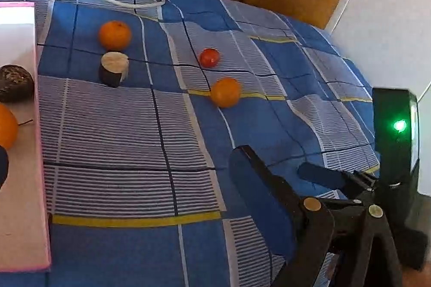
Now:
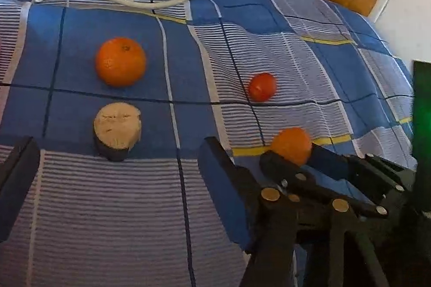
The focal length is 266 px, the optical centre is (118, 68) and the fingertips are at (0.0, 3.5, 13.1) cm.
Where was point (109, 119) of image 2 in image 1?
[109, 58]
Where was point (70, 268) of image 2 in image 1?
[86, 140]
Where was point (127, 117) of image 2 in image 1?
[120, 59]
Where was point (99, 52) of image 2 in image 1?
[100, 29]
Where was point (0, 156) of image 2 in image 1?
[40, 80]
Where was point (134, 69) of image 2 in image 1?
[124, 37]
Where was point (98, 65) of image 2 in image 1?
[100, 36]
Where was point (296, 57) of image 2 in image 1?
[240, 46]
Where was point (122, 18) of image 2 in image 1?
[114, 14]
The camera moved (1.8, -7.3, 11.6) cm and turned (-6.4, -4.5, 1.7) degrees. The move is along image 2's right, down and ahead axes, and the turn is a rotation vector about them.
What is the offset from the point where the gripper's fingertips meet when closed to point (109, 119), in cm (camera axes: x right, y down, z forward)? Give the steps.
Same point in image 1: (109, 58)
Lens distortion: small
Corrected for the turn = (109, 58) rotated by (6.4, 4.5, -1.7) degrees = (129, 28)
Disparity in y = 28 - 119 = -91 px
Pixels from centre = 28 - 68 = -40 px
Depth = (focal length * move down - pixels from centre * move ahead) / disparity = (266 * (-7.3) - (-40) * 11.6) / (-91) = (-1941.8 - (-464)) / (-91) = -1477.8 / (-91) = 16.2 cm
Right of the camera = (x - centre x) * depth / focal length = (109 - 118) * 16.2 / 266 = -0.5 cm
Down from the camera = (y - centre y) * depth / focal length = (119 - 68) * 16.2 / 266 = 3.1 cm
From the fingertips = (right, down, depth) - fingertips = (-0.5, 3.1, 16.2) - (0.0, 3.5, 13.1) = (-0.5, -0.4, 3.1) cm
If I closed now, would that point be between the fingertips? no
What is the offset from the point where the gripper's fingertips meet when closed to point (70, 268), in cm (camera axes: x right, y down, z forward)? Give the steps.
Same point in image 1: (86, 140)
Lens distortion: too large to triangulate
Depth by eye ~ 11.5 cm
Right of the camera ~ -2.7 cm
Down from the camera ~ 11.2 cm
From the fingertips = (right, down, depth) - fingertips = (-2.7, 11.2, 11.5) - (0.0, 3.5, 13.1) = (-2.7, 7.7, -1.6) cm
If I closed now, would that point be between the fingertips? no
